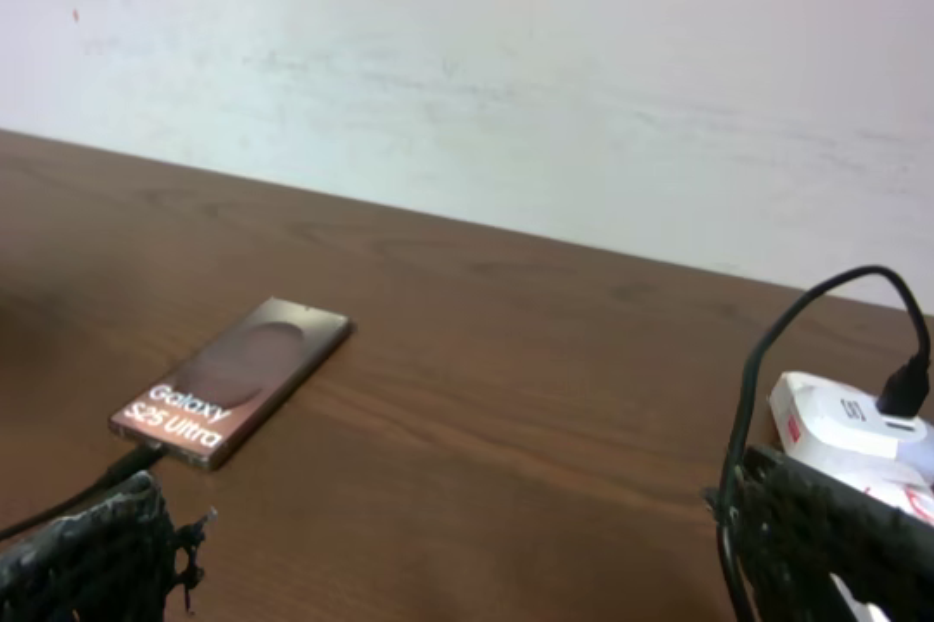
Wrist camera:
Estimate the camera's range to the black plug @ column 907, row 389. Report lengths in inches. No need to be exact.

The black plug @ column 907, row 389 has a depth from the camera of 11 inches.

